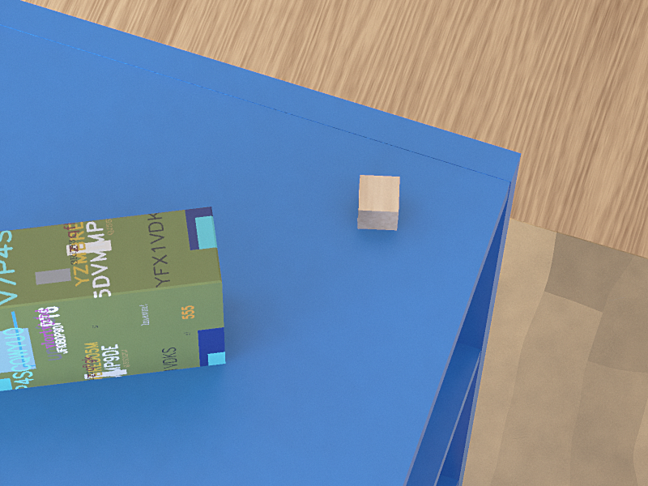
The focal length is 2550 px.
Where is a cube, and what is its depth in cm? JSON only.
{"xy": [378, 202], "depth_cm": 120.5}
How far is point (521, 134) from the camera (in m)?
2.644
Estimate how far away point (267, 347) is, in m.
1.191
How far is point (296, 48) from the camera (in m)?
2.687
